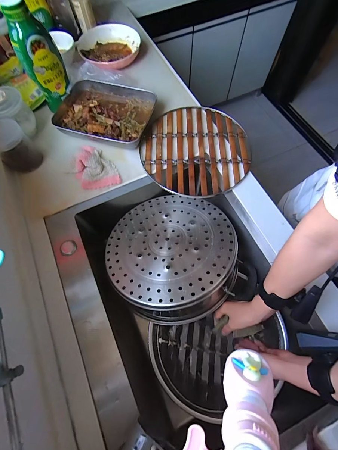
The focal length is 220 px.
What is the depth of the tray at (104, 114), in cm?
61.8
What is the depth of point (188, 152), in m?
0.58
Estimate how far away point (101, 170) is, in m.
0.54
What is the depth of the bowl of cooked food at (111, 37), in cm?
72.7
